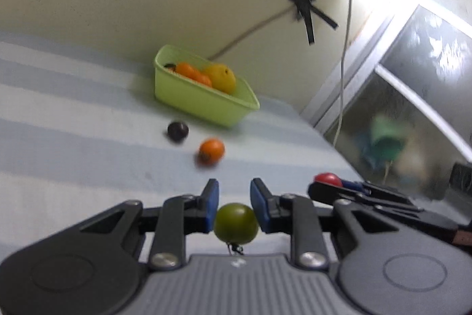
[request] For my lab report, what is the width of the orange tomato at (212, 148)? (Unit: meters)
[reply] 0.034 m
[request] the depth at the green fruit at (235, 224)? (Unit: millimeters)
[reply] 130 mm
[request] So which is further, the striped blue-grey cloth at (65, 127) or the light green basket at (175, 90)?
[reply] the light green basket
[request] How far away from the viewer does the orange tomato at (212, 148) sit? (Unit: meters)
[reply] 0.286 m
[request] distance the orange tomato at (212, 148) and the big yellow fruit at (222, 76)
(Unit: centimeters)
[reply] 18.8 cm
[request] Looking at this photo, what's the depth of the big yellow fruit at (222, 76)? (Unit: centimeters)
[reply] 43.7 cm
